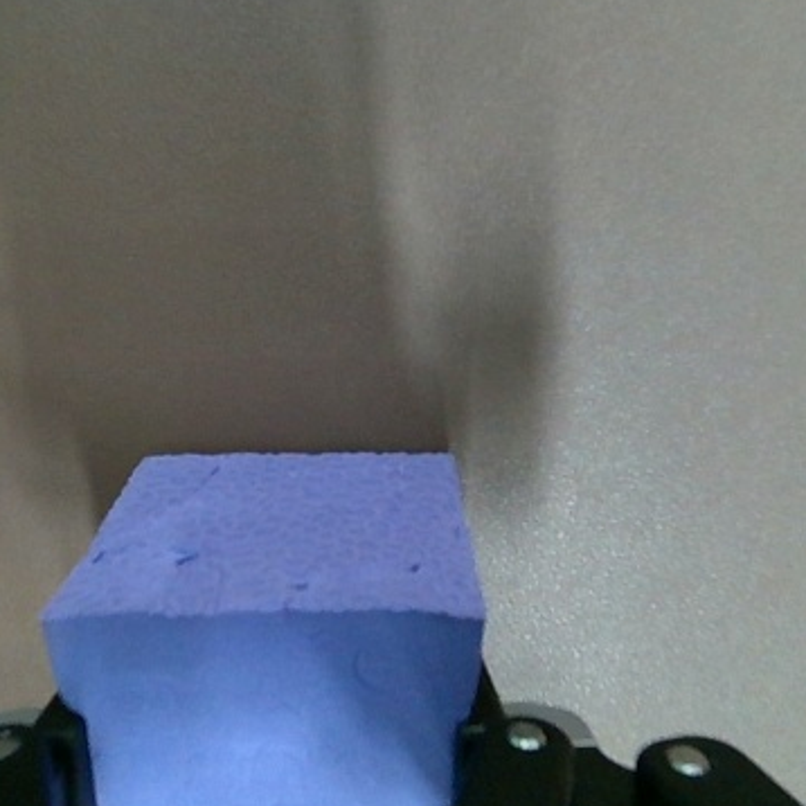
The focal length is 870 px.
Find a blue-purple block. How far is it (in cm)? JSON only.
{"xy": [262, 633], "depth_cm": 11.6}
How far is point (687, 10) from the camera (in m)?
0.153
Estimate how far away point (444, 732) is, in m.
0.119
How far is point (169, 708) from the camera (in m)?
0.118
